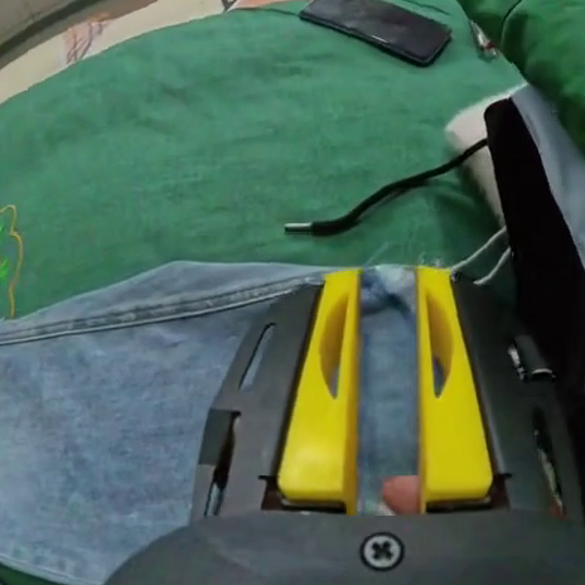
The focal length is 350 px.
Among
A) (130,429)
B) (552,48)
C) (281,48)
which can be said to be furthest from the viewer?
(281,48)

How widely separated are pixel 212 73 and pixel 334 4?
0.753ft

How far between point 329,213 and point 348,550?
1.084 feet

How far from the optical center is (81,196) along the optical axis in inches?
16.75

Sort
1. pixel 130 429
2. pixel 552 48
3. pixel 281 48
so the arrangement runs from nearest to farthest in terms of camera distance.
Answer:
pixel 552 48
pixel 130 429
pixel 281 48

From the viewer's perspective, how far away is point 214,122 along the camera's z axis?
1.381 feet

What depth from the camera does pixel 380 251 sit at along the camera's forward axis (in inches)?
13.01

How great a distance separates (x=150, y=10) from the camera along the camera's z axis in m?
0.61

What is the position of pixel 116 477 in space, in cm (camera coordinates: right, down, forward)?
(-17.6, 17.0, 29.9)

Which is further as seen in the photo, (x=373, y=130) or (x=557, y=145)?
(x=373, y=130)

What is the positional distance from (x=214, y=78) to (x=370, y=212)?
1.009 ft

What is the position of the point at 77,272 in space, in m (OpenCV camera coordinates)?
(-0.257, -0.020, 0.390)

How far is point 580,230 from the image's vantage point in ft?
0.44

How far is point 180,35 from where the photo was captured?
49.2 cm

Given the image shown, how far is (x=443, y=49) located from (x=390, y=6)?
12.8 centimetres

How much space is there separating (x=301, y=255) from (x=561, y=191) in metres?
0.24

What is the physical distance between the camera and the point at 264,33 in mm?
462

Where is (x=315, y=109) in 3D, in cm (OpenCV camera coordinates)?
(1.9, -22.5, 40.2)

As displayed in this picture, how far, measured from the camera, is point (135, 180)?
1.358 feet

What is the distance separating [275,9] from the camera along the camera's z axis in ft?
1.57

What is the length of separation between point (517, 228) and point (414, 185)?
157mm

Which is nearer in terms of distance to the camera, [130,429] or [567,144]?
[567,144]
